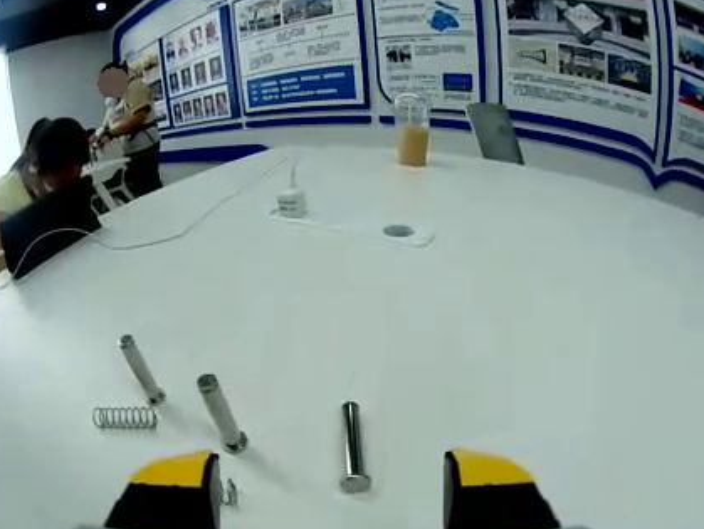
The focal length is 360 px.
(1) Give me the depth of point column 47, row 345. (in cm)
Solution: approx. 27.1 cm
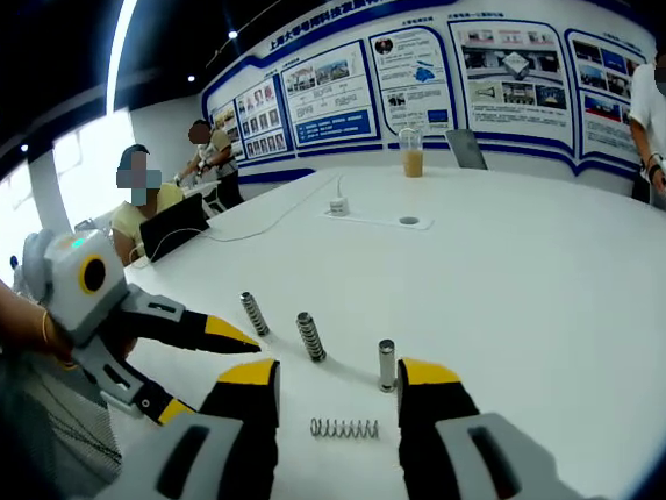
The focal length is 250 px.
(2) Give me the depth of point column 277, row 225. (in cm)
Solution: approx. 60.1 cm
